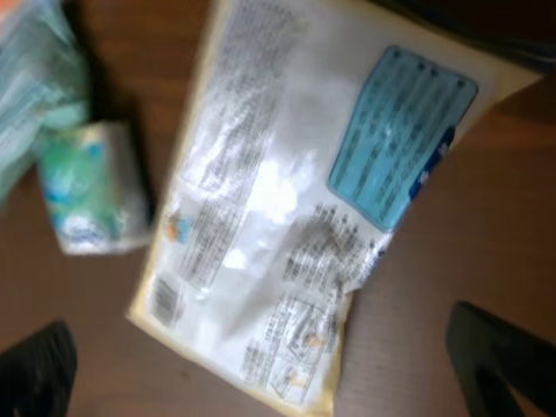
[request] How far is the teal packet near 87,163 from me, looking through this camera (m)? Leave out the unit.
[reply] 0.203
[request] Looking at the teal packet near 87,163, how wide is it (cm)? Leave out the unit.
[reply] 5.8
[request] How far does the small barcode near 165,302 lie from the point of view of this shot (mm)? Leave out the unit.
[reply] 200
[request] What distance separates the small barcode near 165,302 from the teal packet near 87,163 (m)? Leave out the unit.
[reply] 0.086
